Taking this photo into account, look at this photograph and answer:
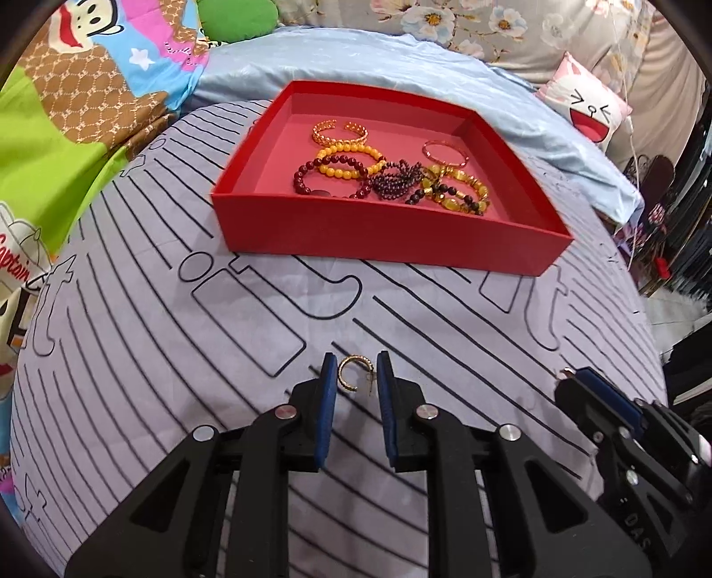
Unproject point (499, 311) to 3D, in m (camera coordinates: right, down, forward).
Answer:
(0.099, 0.016, 0.170)

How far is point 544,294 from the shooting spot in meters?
0.186

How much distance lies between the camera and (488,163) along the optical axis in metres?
0.260

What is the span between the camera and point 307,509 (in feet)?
0.320

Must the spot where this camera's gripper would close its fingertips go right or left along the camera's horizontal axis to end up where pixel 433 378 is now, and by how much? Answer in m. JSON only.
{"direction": "right", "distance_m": 0.043}

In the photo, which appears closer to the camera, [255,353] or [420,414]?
[420,414]

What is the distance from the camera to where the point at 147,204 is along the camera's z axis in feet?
0.597

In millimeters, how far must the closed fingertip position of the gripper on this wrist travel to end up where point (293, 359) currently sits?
33

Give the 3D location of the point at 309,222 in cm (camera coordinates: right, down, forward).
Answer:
(-2.5, -3.6, 14.4)

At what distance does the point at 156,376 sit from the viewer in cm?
11.8

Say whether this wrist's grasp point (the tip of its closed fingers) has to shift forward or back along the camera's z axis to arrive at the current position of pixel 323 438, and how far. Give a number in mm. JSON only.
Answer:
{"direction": "back", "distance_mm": 58}

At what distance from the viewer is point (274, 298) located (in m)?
0.154

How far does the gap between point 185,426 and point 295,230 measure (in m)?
0.124

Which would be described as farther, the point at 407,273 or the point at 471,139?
the point at 471,139

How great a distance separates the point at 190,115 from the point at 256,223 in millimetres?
315

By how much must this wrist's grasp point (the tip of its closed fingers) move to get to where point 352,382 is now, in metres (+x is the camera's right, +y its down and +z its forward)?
(-0.002, 0.013, 0.005)

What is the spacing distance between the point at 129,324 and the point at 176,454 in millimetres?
121

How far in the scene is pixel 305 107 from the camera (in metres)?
0.281

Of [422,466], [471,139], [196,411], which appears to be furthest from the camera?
[471,139]

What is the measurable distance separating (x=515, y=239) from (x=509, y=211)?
0.096m

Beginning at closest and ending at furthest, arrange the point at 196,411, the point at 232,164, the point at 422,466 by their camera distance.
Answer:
the point at 422,466 < the point at 196,411 < the point at 232,164

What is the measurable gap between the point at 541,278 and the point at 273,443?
9.02 inches

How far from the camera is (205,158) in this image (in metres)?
0.224

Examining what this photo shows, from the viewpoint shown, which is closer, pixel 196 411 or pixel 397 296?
pixel 196 411

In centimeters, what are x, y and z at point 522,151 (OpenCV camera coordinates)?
(27.5, -22.7, 34.9)

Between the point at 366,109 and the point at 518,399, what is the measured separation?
33.9 centimetres

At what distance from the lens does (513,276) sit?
0.622ft
